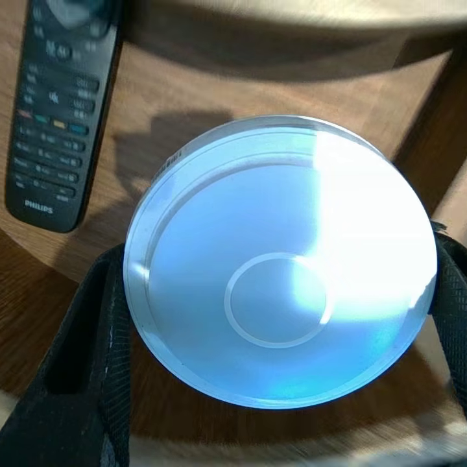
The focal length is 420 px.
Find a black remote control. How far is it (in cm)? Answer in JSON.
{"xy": [70, 39], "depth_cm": 21.3}
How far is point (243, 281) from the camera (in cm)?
8.6
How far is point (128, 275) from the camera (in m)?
0.090
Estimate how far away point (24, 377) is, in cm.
18.6
